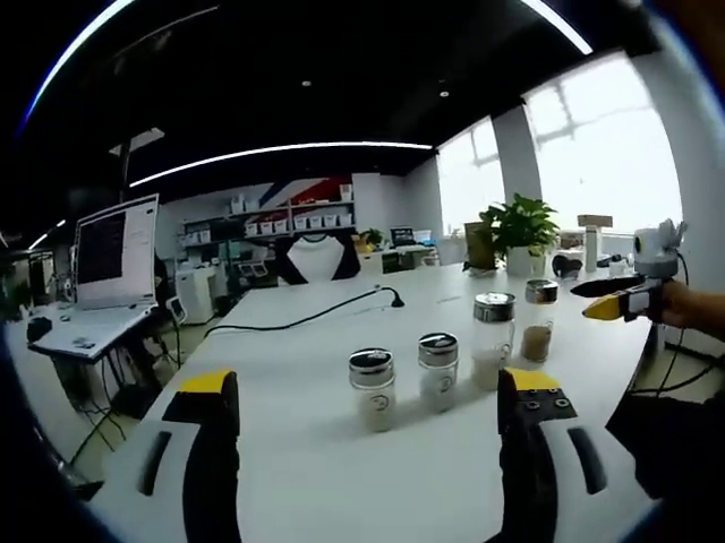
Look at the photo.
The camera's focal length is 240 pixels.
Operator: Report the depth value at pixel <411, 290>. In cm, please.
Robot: 87.4 cm
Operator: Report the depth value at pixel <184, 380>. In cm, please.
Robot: 28.6 cm
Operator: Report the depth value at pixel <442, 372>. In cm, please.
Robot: 22.7 cm
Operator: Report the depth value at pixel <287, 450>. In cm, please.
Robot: 18.3 cm
